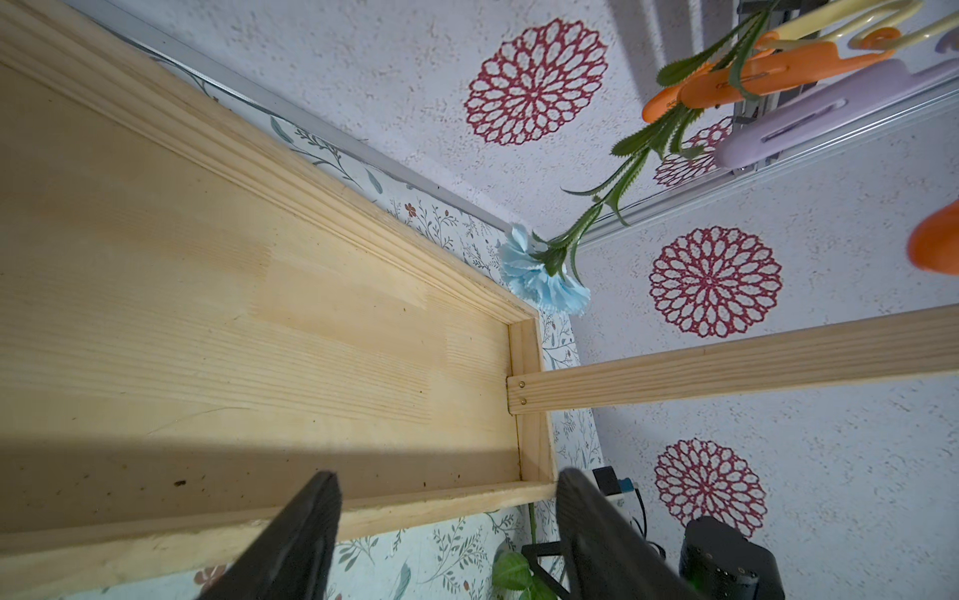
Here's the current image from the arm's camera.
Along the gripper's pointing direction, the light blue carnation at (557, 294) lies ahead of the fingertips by 151 millimetres.
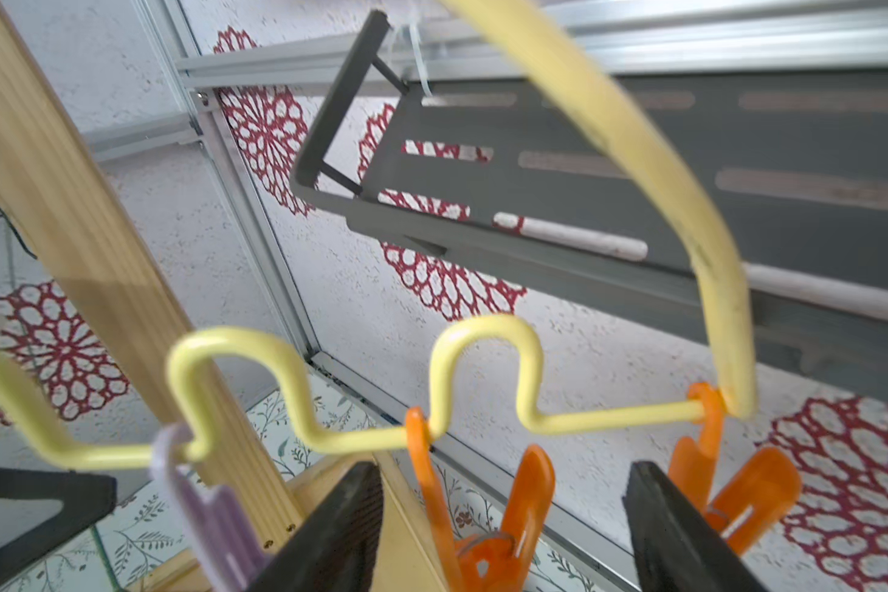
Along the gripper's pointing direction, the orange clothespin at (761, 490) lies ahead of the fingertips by 8 millimetres.
